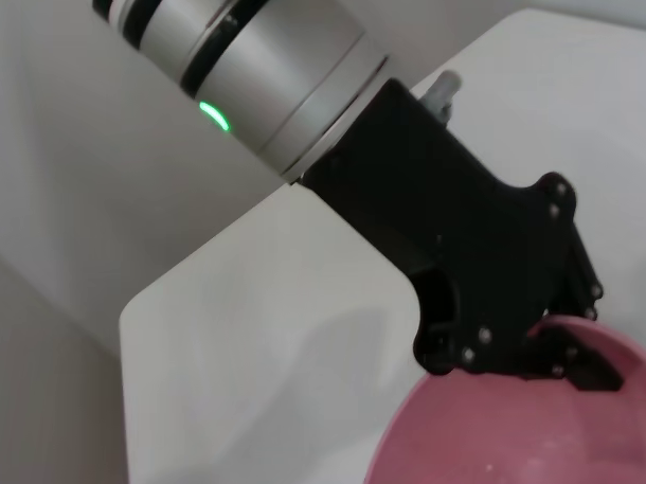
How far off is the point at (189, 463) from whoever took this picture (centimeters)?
52.4 centimeters
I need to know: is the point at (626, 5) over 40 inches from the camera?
no
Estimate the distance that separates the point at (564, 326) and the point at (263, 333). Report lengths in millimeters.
358 millimeters
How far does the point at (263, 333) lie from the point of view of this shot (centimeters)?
58.2 centimeters
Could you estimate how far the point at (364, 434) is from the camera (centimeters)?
44.1 centimeters
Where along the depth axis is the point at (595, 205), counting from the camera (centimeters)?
45.3 centimeters
